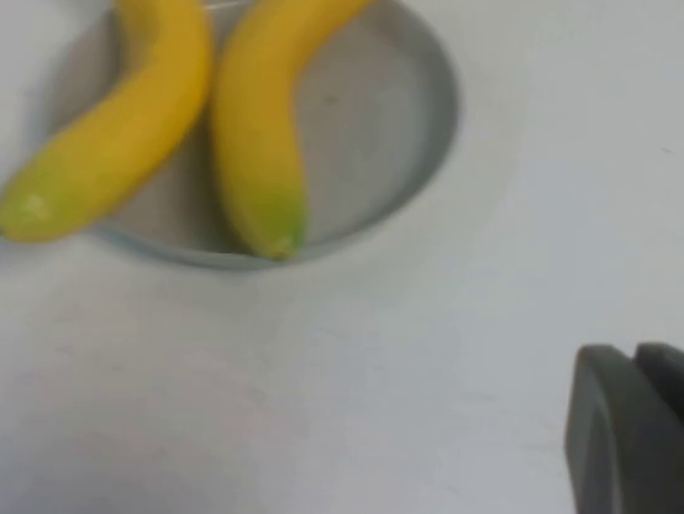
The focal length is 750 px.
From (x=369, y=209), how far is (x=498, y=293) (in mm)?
70

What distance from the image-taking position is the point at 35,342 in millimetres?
301

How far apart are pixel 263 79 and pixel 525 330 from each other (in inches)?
6.26

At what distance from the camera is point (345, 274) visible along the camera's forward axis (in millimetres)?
329

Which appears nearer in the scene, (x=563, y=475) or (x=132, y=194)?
(x=563, y=475)

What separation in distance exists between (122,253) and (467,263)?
0.498 ft

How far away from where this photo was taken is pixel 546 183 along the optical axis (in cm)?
36.6

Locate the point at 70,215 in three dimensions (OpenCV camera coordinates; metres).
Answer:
(-0.107, -0.016, 0.298)

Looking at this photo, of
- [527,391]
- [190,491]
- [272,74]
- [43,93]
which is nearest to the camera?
[190,491]

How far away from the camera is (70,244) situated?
0.329m

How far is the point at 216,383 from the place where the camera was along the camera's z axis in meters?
0.296

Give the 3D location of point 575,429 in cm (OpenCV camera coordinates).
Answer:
(3.5, 2.6, 11.3)

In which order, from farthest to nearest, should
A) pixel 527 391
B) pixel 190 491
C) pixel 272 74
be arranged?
pixel 272 74
pixel 527 391
pixel 190 491

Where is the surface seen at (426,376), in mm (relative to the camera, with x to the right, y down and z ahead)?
(34, 48, 303)

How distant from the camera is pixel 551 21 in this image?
1.432 feet

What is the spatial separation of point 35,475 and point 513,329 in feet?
0.638

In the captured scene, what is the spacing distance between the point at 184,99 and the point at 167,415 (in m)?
0.138

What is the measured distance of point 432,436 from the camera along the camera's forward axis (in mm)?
288

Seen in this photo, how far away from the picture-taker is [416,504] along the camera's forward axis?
0.893 ft

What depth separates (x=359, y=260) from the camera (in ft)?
1.097

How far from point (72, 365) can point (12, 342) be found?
26 mm

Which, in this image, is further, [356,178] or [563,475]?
[356,178]

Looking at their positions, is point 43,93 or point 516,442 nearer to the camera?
point 516,442
